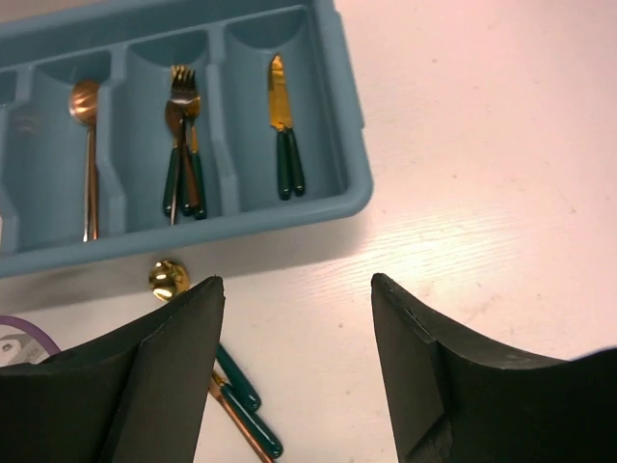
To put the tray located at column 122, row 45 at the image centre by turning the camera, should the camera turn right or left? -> Left.
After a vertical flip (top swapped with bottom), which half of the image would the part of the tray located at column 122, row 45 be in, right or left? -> Left.
